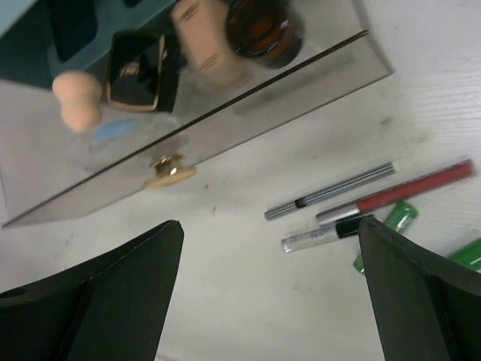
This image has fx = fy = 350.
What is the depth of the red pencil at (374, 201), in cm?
27.8
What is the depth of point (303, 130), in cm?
32.7
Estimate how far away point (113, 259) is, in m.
0.097
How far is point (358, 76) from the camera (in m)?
0.202
